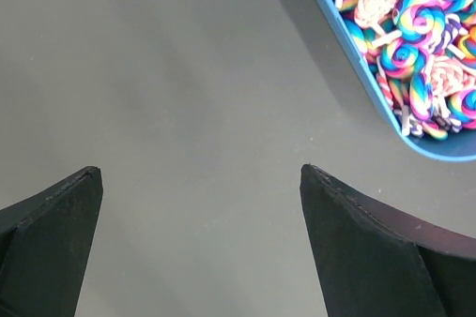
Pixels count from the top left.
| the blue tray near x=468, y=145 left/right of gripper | right |
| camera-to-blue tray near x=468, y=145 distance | 0.203 m |
